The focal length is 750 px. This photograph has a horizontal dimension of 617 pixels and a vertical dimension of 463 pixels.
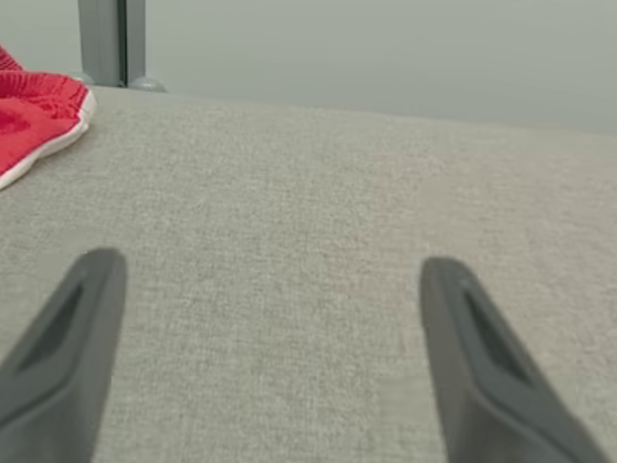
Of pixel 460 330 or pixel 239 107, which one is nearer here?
pixel 460 330

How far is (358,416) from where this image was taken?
0.225m

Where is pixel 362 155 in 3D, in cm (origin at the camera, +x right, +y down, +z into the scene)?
(2.7, -4.0, 38.1)

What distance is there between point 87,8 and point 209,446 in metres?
0.595

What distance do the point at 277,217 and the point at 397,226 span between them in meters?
0.052

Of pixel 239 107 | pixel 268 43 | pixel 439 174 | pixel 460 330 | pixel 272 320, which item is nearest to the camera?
pixel 460 330

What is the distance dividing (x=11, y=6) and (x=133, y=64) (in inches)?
4.96

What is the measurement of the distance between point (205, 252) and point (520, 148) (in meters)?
0.212

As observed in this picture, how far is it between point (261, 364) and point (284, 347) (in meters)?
0.011

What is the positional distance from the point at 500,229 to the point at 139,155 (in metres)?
0.169

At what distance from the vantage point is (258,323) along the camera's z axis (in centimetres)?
25.4

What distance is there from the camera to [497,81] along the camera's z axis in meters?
0.741

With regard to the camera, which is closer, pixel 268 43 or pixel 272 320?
pixel 272 320

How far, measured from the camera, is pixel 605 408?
0.804 feet

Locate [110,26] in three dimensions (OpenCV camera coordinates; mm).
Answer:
(-194, -202, 716)

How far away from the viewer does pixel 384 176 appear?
359 millimetres

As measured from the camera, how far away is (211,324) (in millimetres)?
250

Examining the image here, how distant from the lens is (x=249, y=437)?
8.40 inches

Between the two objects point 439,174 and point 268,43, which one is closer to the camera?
point 439,174

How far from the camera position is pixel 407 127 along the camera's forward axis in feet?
1.406

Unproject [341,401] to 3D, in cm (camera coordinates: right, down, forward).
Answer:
(1.0, 5.2, 23.0)

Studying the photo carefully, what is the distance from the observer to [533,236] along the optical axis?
328mm

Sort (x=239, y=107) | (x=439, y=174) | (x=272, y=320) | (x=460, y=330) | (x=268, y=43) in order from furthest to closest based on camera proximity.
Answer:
(x=268, y=43), (x=239, y=107), (x=439, y=174), (x=272, y=320), (x=460, y=330)
